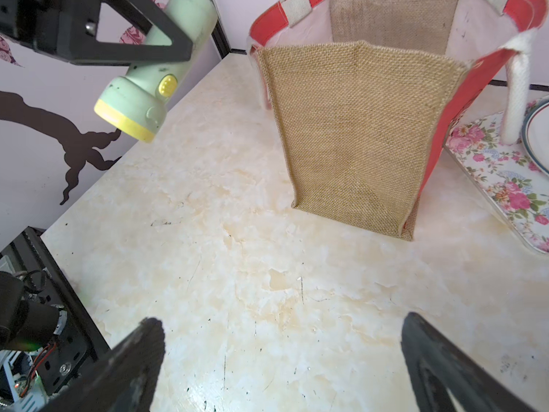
What's the fingertip-to-target distance if the target is the floral tray at 509,192? Reply in plain English.
Answer:
That's about 16.1 in.
The gripper should point straight at the burlap tote bag at 358,132. How far must it move in each in-plane direction? Reply in plain English.
Answer:
3.3 in right and 0.8 in up in the tool frame.
The burlap tote bag at 358,132: still ahead of the fingertips after they advance 10 in in the direction they face?
Answer:
No.
